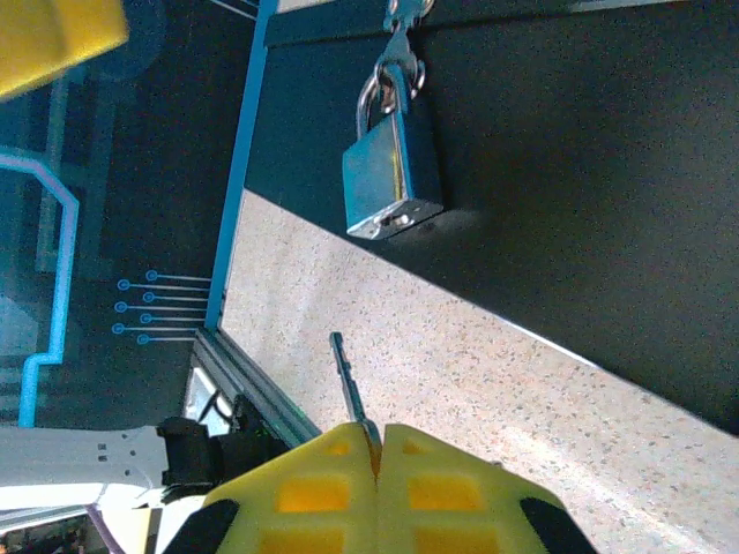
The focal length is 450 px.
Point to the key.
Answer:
[348, 381]

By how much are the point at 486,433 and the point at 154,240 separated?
0.608 meters

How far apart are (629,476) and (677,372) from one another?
0.208 feet

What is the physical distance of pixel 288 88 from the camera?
57.8cm

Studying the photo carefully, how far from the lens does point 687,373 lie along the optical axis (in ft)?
0.730

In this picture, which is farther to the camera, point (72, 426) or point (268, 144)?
point (72, 426)

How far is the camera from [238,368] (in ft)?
2.209

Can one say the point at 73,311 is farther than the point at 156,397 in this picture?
No

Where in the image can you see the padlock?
(393, 179)

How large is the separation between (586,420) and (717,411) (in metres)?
0.067

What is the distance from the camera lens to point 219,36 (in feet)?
2.245

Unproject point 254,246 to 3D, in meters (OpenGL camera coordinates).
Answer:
(-0.164, 0.050, -0.636)

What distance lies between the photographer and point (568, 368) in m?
0.273

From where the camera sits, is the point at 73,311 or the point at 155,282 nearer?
the point at 73,311

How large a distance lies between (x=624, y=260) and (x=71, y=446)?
43.8 centimetres

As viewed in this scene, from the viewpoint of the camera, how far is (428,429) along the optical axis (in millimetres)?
358

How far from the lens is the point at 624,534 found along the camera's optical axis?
243mm

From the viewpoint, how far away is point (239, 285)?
0.667 m

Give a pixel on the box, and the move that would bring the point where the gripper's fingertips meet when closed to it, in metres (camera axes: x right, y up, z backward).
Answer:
(577,173), offset (0.124, 0.100, -0.179)

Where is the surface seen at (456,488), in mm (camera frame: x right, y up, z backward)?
(14, -33, -71)
